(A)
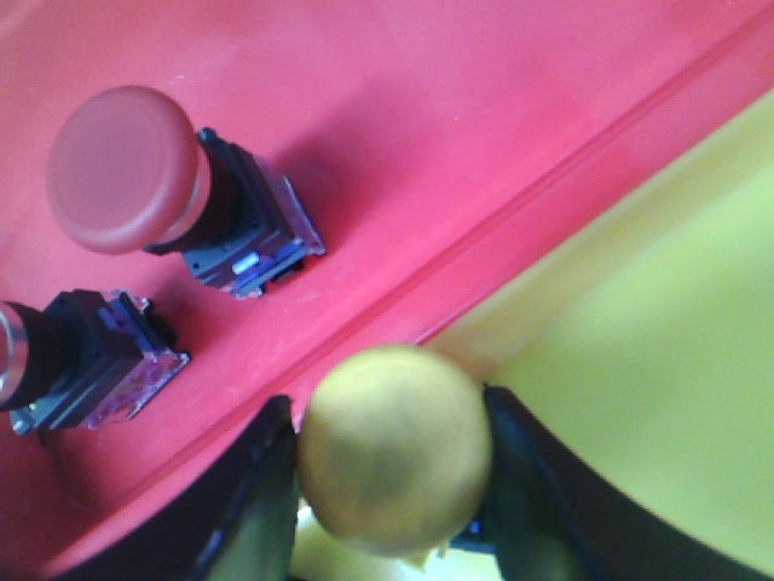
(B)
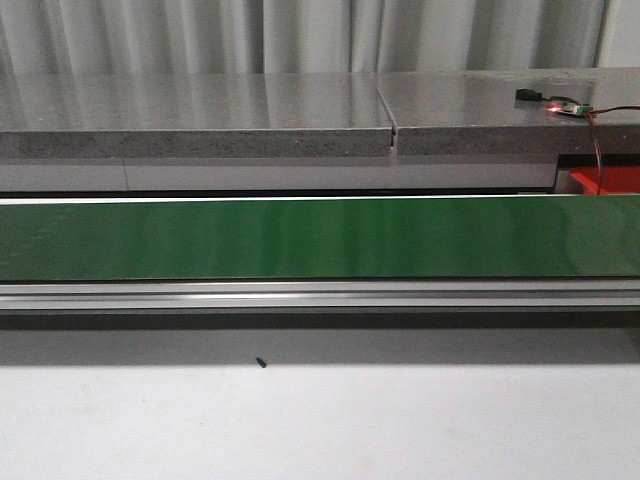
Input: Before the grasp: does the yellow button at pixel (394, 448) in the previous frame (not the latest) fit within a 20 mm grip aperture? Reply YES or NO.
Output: NO.
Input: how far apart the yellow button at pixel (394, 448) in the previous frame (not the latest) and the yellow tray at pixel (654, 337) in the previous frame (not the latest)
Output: 101 mm.
